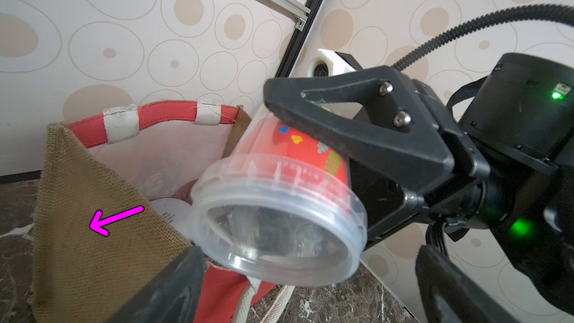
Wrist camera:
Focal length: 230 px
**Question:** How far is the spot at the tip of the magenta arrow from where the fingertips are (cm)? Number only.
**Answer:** 21.7

